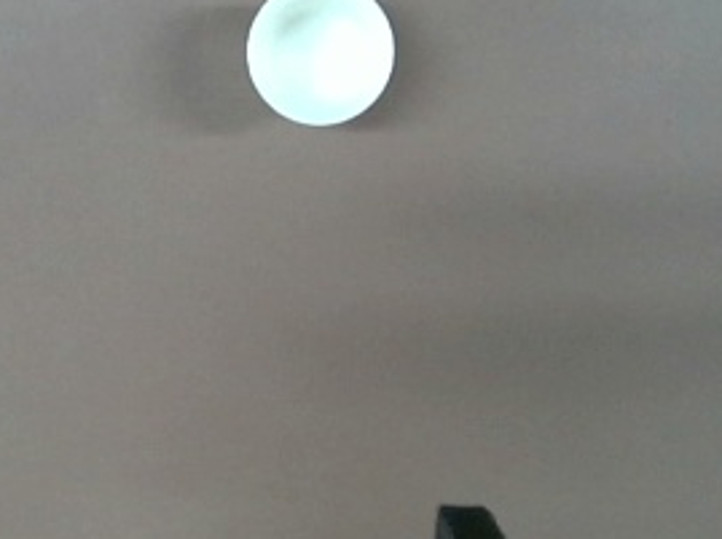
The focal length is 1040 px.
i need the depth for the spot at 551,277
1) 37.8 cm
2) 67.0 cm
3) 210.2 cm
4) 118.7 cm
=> 2)
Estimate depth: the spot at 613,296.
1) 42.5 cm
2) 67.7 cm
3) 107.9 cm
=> 2)
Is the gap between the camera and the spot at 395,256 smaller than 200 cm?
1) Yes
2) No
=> 1)
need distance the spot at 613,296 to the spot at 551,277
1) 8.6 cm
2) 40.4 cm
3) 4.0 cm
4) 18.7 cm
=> 3)
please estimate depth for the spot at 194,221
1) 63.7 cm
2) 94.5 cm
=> 1)
